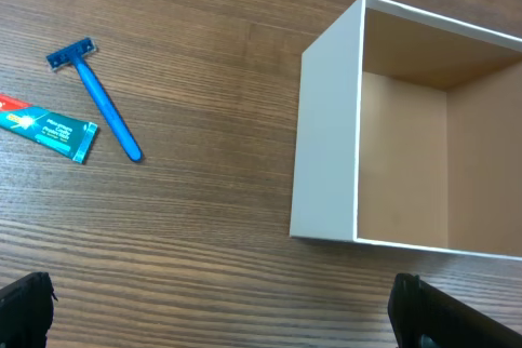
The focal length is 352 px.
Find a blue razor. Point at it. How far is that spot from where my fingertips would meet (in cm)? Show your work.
Where the fingertips would meet: at (219, 290), depth ≈ 9.5 cm
Blue razor: at (99, 94), depth ≈ 28.9 cm
Forward = object depth - fingertip depth = 28.9 - 9.5 = 19.4 cm
Right of the fingertips ≈ -10.2 cm
Down from the fingertips ≈ -9.3 cm
Distance = √(forward² + right² + down²) = √(19.4² + (-10.2)² + (-9.3)²) = 23.8 cm
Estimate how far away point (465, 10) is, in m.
0.43
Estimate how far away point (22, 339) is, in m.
0.08
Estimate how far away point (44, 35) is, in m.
0.30
